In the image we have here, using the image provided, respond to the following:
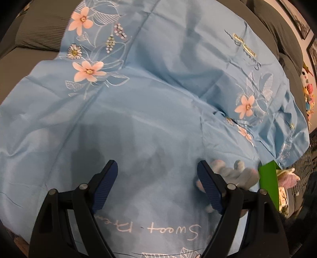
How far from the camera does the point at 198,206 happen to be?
0.568ft

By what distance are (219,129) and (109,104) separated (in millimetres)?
290

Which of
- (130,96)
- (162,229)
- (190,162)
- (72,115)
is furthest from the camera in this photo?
(130,96)

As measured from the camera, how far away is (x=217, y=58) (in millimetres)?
264

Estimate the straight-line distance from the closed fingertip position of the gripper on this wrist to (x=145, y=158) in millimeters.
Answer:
65

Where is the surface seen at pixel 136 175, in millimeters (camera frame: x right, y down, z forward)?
(-33, 67, 169)

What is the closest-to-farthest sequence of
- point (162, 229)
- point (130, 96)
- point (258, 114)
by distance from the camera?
1. point (162, 229)
2. point (130, 96)
3. point (258, 114)

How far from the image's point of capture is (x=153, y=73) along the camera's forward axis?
1.089 ft

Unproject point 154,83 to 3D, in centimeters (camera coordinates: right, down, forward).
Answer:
(-1.3, -12.9, 32.4)

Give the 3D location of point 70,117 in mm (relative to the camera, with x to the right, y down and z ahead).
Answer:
(-150, -21, 167)

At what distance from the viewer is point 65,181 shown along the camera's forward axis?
0.380ft

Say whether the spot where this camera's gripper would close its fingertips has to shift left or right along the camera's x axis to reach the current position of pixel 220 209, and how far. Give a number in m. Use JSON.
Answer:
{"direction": "right", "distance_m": 0.041}

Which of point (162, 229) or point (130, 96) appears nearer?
point (162, 229)

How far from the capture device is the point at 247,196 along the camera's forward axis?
0.061 meters

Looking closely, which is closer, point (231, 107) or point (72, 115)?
point (72, 115)

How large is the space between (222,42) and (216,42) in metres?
0.022

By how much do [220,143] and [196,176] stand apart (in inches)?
5.26

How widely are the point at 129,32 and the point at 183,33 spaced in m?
0.146

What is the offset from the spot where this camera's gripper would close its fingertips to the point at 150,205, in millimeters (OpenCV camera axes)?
(-11, 73, 20)

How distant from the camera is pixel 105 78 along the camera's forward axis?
9.99 inches

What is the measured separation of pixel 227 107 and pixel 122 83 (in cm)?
32.8

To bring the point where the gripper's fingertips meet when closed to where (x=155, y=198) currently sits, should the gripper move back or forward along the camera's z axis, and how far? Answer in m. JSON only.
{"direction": "forward", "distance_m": 0.029}

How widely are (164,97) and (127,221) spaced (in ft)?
0.921

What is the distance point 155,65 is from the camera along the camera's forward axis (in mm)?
311

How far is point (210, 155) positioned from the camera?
24.9 centimetres

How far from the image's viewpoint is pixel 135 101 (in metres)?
0.254
